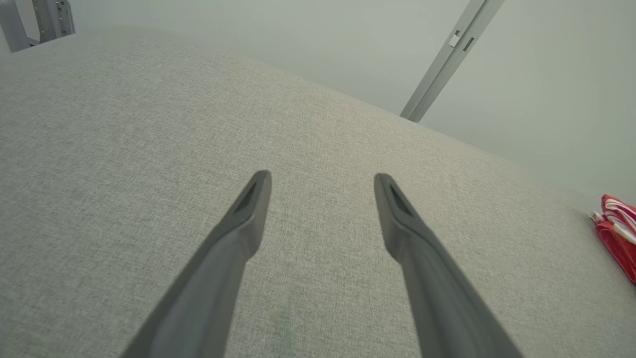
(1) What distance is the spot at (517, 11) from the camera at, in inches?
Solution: about 22 in
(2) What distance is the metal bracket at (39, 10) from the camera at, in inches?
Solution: about 22 in
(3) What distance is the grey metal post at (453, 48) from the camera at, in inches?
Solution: about 24 in
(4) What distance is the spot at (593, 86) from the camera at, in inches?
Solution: about 25 in
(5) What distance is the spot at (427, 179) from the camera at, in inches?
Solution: about 12 in
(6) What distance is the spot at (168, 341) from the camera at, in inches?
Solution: about 2 in
